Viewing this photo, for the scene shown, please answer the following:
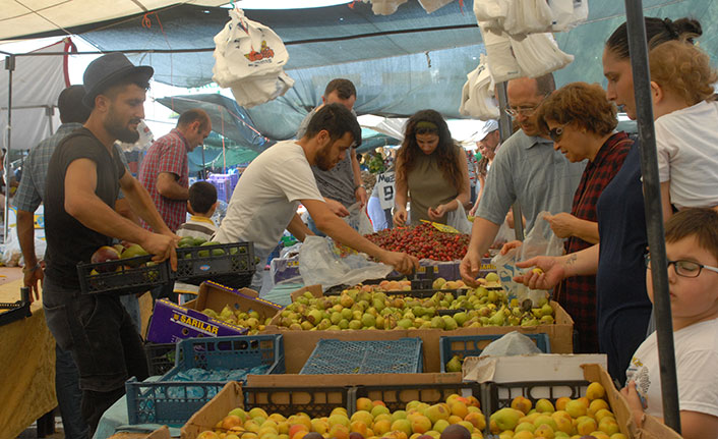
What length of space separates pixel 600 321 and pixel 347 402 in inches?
36.3

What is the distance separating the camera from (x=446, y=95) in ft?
31.9

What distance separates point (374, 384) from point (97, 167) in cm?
179

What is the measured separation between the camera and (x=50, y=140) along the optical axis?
3.74m

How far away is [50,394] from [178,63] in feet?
14.8

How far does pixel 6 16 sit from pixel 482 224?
5.00 meters

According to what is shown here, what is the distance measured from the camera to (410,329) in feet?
8.25

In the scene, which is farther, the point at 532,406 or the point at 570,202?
the point at 570,202

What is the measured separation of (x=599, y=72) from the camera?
6398mm

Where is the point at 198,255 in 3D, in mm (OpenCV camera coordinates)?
(-762, 169, 3055)

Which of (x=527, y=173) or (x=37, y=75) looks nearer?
(x=527, y=173)

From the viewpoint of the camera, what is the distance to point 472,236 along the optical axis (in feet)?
11.7

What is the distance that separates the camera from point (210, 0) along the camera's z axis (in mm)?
6312

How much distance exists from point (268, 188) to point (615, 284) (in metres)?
2.11

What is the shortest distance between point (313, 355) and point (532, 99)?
185 centimetres

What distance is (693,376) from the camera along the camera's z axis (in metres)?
1.45

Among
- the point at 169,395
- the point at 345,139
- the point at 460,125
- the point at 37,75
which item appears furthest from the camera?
the point at 460,125

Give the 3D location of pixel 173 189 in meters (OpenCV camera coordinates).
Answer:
(-1.56, -0.25, 5.39)

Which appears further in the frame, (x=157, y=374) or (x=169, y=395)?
(x=157, y=374)

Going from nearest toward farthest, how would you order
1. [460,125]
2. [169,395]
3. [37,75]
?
1. [169,395]
2. [37,75]
3. [460,125]

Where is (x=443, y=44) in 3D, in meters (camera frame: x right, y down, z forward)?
(1.02, -2.10, 7.72)

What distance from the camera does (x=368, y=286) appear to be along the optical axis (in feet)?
11.9

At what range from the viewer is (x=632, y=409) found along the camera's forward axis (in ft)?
5.01
